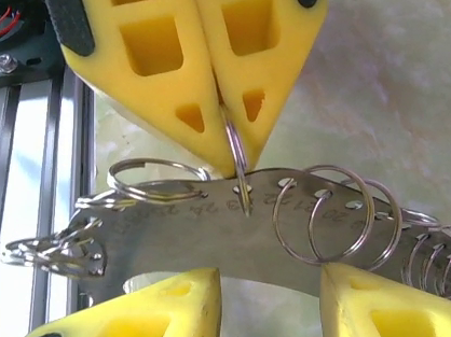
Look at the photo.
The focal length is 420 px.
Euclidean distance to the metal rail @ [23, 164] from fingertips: 22.8 centimeters
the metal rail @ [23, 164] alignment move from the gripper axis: 15.3 centimeters left, 6.2 centimeters down
